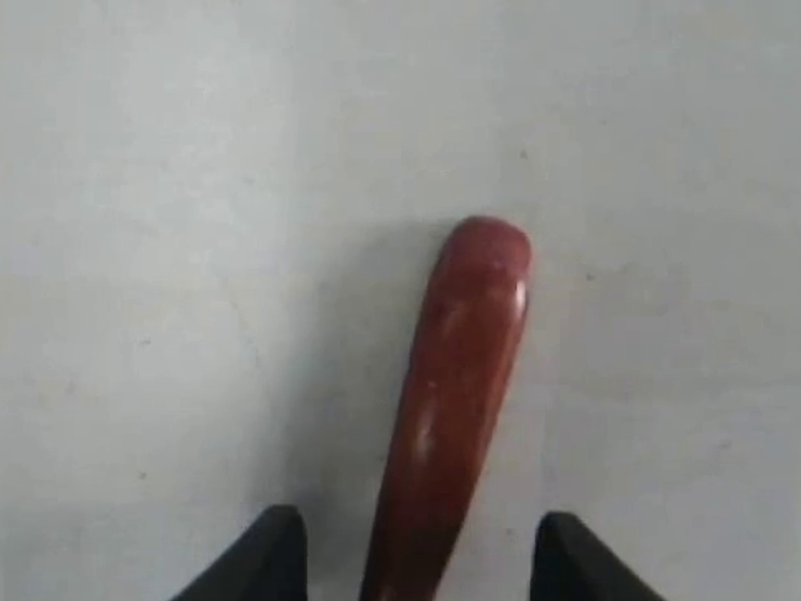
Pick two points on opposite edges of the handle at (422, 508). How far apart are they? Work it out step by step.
Physical span: about 1.3 cm
Edges: (379, 497), (462, 519)
Apparent span = sqrt((462 - 379)^2 + (519 - 497)^2) = 86 px
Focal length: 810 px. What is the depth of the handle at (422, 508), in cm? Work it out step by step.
Depth = focal length * physical span / apparent span = 810 * 1.3 / 86 = 12.2 cm
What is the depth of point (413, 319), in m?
0.129
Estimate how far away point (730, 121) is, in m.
0.124
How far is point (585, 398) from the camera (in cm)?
13.1
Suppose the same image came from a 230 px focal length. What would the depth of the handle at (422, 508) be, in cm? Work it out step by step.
Depth = focal length * physical span / apparent span = 230 * 1.3 / 86 = 3.5 cm
